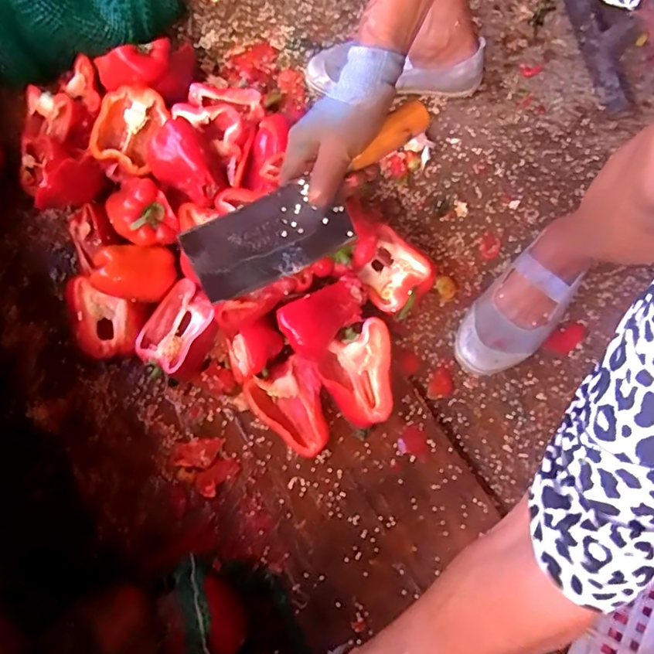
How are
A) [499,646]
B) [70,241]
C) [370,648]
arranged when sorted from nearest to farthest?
1. [499,646]
2. [370,648]
3. [70,241]

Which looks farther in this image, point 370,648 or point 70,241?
point 70,241

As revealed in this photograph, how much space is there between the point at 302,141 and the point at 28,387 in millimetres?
454

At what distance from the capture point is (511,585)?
0.901ft

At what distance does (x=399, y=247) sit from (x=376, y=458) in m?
0.247

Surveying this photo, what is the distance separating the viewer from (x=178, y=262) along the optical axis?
23.61 inches

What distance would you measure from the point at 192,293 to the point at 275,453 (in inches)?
8.34

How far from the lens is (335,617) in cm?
53.2

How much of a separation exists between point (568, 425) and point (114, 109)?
23.62 inches

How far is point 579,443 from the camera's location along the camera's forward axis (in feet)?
0.790

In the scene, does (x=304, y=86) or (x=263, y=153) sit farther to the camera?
(x=304, y=86)

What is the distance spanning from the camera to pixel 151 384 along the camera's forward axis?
0.597 metres

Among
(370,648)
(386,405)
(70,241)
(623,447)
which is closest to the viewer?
(623,447)

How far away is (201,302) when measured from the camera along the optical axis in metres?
0.569

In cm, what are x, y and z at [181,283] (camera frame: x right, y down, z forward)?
(-17.6, -5.3, 59.6)

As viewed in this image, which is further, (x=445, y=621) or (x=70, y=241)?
(x=70, y=241)

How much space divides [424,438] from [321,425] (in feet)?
0.403

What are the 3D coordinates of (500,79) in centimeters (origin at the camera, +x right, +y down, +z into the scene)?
(25.5, -36.5, 72.6)

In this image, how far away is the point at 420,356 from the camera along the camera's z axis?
61.7 centimetres

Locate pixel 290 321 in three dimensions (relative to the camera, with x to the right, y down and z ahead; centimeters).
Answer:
(-3.9, -0.6, 53.0)

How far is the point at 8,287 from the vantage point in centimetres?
63.6

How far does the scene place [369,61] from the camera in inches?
15.51

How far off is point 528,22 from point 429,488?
697 millimetres
